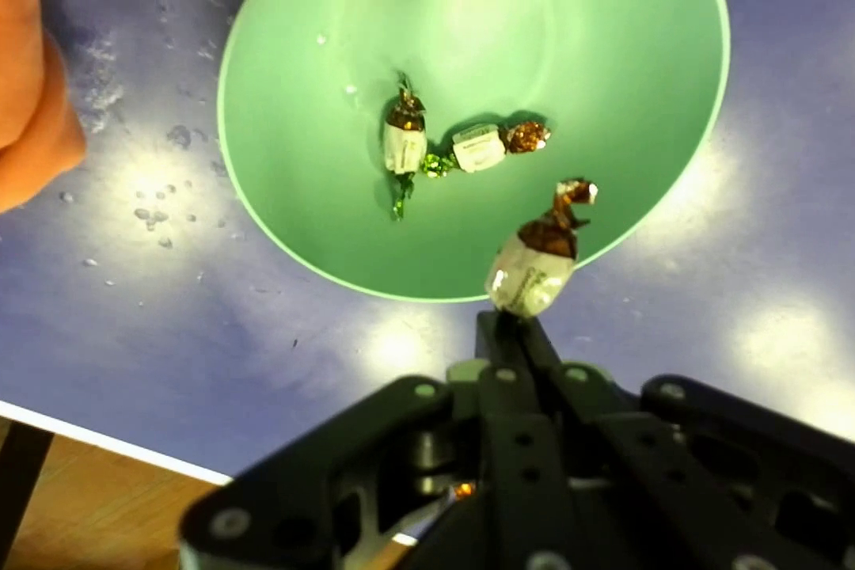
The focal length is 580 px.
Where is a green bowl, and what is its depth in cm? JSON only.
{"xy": [611, 66], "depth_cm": 23.2}
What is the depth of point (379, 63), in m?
0.242
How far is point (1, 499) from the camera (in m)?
1.617
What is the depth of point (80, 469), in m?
2.244
